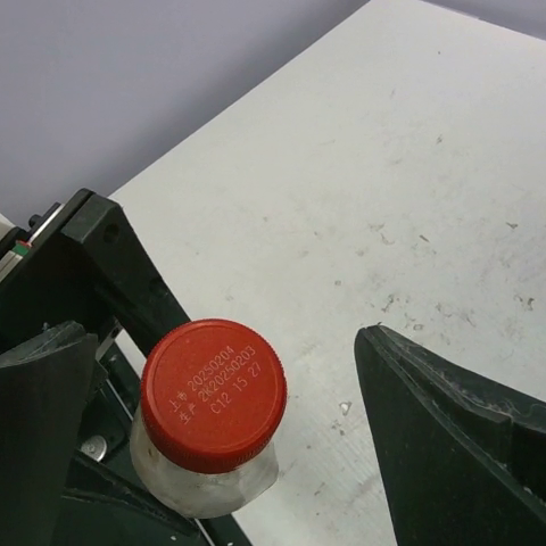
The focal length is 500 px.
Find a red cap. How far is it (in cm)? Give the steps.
Pixel: (214, 383)
Opposite edges: (141, 396), (286, 396)
Apparent size = 286 − 141 = 145 px
Real size ≈ 4.0 cm
Depth = focal length × real size ÷ apparent size = 500 × 4.0 ÷ 145 = 13.8 cm
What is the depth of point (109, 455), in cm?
51.9
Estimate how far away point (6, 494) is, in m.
0.094
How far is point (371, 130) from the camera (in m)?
0.669
